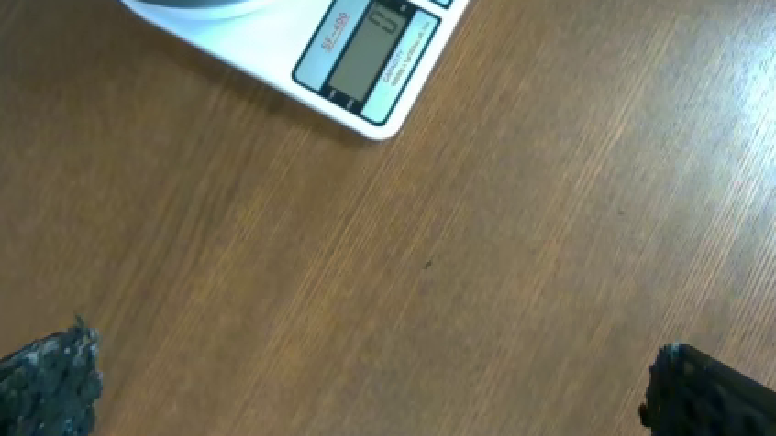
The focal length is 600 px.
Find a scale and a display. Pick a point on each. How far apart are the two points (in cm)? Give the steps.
Scale: pixel (338, 37), depth ~ 31.5 cm
Display: pixel (378, 32), depth ~ 31.7 cm
Gap across the image ~ 2.2 cm
Depth gap = 31.7 - 31.5 = 0.2 cm
Total distance = sqrt(gap across the image**2 + depth gap**2) = sqrt(2.2**2 + 0.2**2) = 2.2 cm
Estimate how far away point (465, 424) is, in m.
0.30
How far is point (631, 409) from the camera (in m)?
0.30
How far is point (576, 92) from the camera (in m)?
0.33
